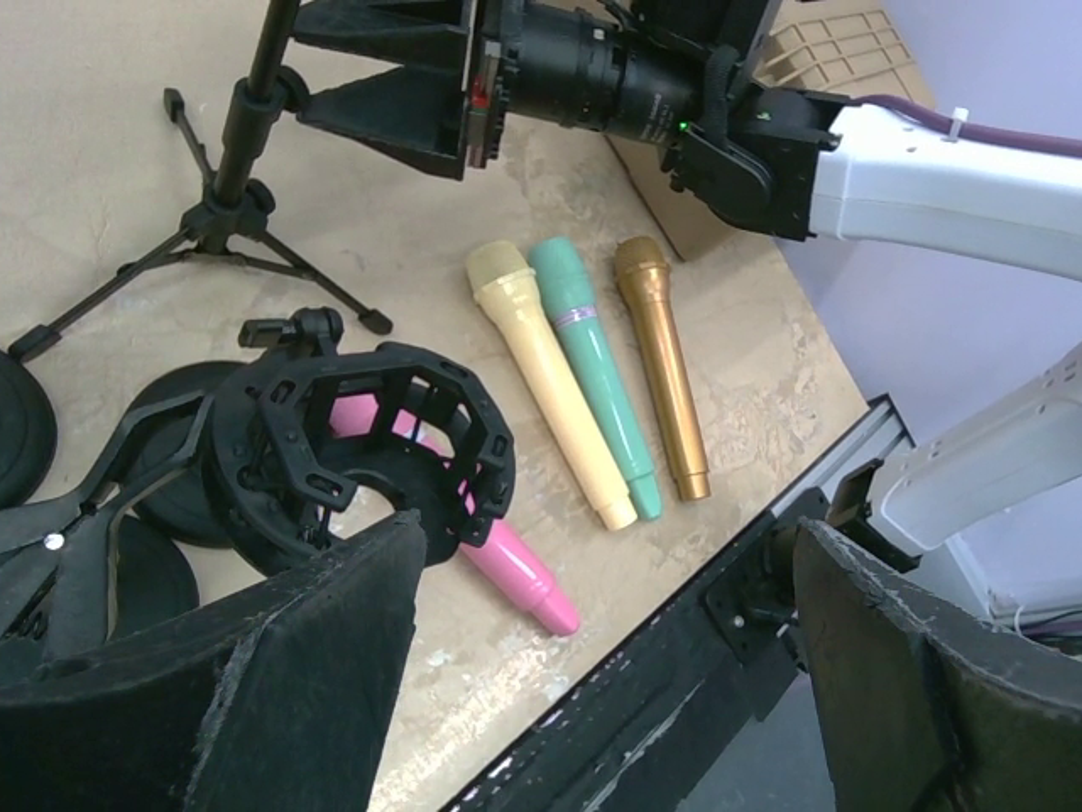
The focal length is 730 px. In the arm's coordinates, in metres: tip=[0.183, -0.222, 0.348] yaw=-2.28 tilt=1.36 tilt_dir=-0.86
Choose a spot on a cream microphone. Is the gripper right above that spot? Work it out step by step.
Cream microphone: pixel (501, 274)
Going straight down, the gripper lands at: (274, 683)
Error right in the picture ≈ 0.084 m
Error up in the picture ≈ 0.282 m
Picture right, in the arm's axes = (cos(yaw), sin(yaw)) = (cos(-2.28), sin(-2.28)) = (-0.651, -0.759)
Picture up, in the arm's axes = (-sin(yaw), cos(yaw)) = (0.759, -0.651)
Move = error right · picture right + error up · picture up = 0.084 · (-0.651, -0.759) + 0.282 · (0.759, -0.651) = (0.159, -0.247) m
Goal = tip + move = (0.183, -0.222) + (0.159, -0.247) = (0.342, -0.469) m
Length of the move = √(0.159² + (-0.247)²) = 0.294 m
Lined up (within 0.02 m)? 0.294 ≥ 0.02, so no
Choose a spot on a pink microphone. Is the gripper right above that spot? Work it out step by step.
Pink microphone: pixel (504, 559)
Going straight down, the gripper lands at: (274, 683)
Error right in the picture ≈ 0.116 m
Error up in the picture ≈ 0.081 m
Picture right, in the arm's axes = (cos(yaw), sin(yaw)) = (cos(-2.28), sin(-2.28)) = (-0.651, -0.759)
Picture up, in the arm's axes = (-sin(yaw), cos(yaw)) = (0.759, -0.651)
Move = error right · picture right + error up · picture up = 0.116 · (-0.651, -0.759) + 0.081 · (0.759, -0.651) = (-0.014, -0.141) m
Goal = tip + move = (0.183, -0.222) + (-0.014, -0.141) = (0.169, -0.363) m
Length of the move = √((-0.014)² + (-0.141)²) = 0.142 m
Lined up (within 0.02 m)? 0.142 ≥ 0.02, so no
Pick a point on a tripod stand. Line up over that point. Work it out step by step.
Tripod stand: pixel (232, 212)
Going straight down, the gripper lands at: (274, 683)
Error right in the picture ≈ -0.086 m
Error up in the picture ≈ 0.231 m
Picture right, in the arm's axes = (cos(yaw), sin(yaw)) = (cos(-2.28), sin(-2.28)) = (-0.651, -0.759)
Picture up, in the arm's axes = (-sin(yaw), cos(yaw)) = (0.759, -0.651)
Move = error right · picture right + error up · picture up = -0.086 · (-0.651, -0.759) + 0.231 · (0.759, -0.651) = (0.231, -0.085) m
Goal = tip + move = (0.183, -0.222) + (0.231, -0.085) = (0.414, -0.307) m
Length of the move = √(0.231² + (-0.085)²) = 0.246 m
Lined up before the move (within 0.02 m)? 0.246 ≥ 0.02, so no
